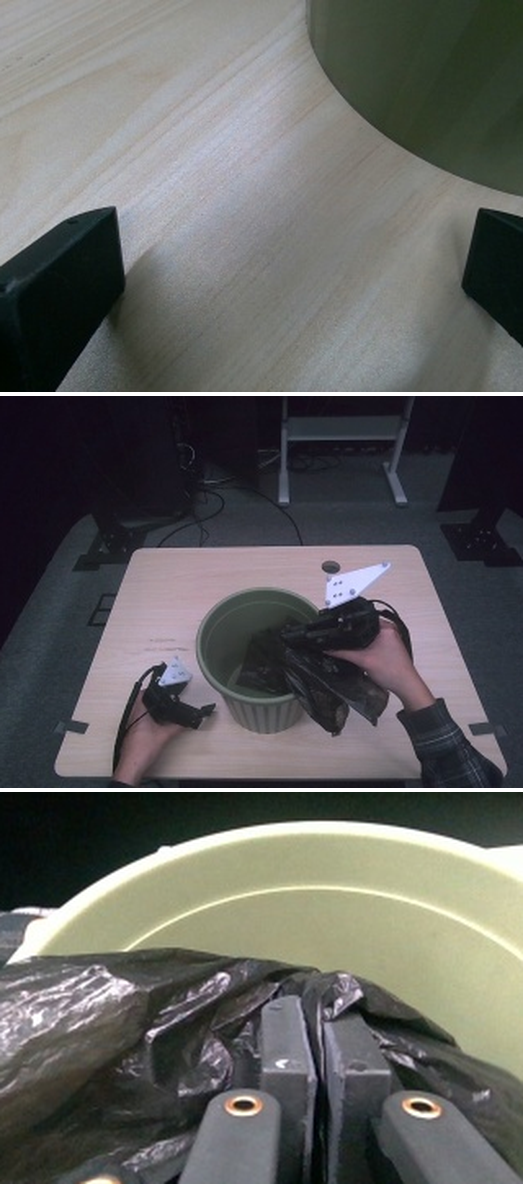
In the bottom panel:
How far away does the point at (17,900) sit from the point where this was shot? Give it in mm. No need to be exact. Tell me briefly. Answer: Somewhere near 1291 millimetres.
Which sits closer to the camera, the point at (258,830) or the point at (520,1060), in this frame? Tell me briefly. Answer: The closer one is the point at (520,1060).
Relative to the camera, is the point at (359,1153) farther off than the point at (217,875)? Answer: No.
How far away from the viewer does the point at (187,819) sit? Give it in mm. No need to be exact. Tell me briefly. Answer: Close to 1160 millimetres.
